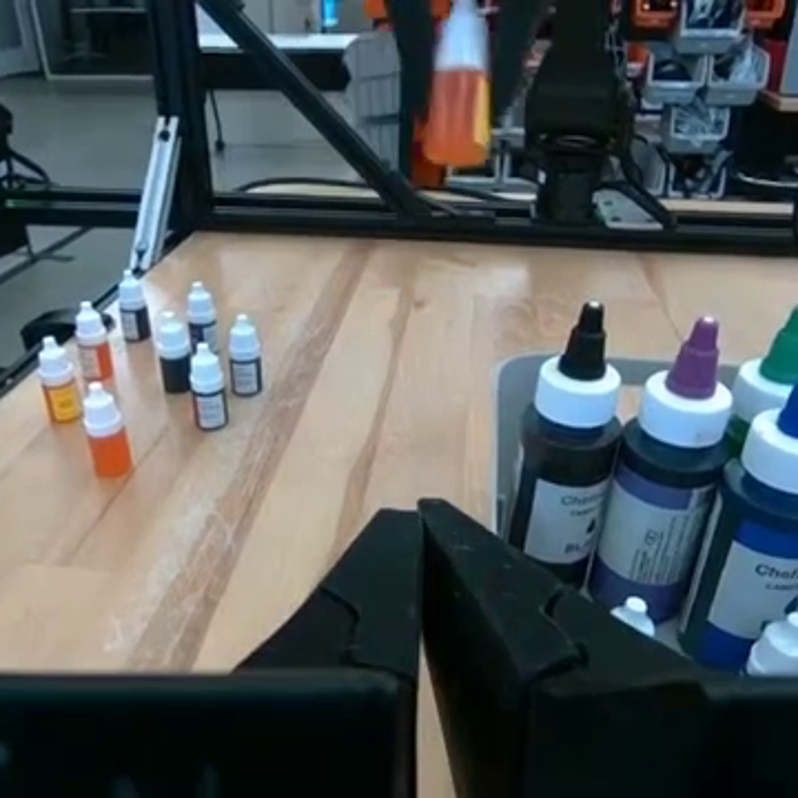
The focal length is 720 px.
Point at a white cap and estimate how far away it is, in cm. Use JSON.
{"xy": [783, 652], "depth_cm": 21.0}
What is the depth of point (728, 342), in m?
0.487
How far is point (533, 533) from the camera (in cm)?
27.2
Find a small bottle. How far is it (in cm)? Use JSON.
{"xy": [568, 422], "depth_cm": 24.6}
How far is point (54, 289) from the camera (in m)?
2.860
